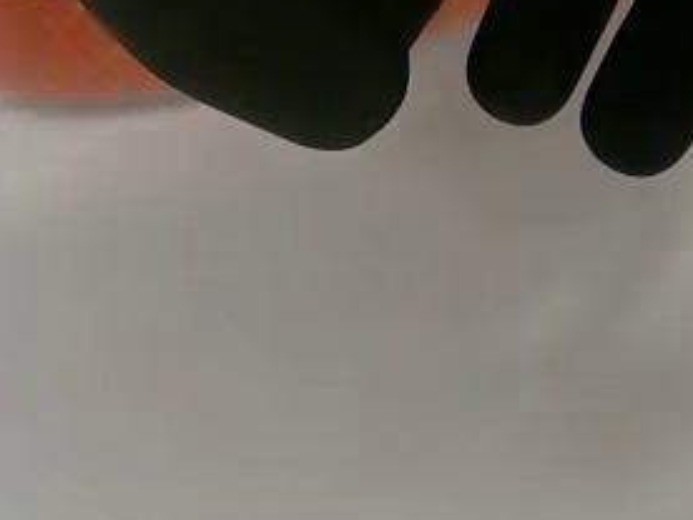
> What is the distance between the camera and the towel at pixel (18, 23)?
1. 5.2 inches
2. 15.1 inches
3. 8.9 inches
3
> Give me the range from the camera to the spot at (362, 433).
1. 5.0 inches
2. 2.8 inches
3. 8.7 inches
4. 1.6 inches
3
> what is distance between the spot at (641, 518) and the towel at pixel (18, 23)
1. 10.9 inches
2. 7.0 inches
2
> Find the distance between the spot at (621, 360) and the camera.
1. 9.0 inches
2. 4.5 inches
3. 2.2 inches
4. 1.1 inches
1
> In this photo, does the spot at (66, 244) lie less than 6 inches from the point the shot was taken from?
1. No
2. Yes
1
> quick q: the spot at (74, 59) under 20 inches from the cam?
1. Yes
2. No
1
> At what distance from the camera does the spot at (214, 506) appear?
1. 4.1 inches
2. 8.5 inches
2
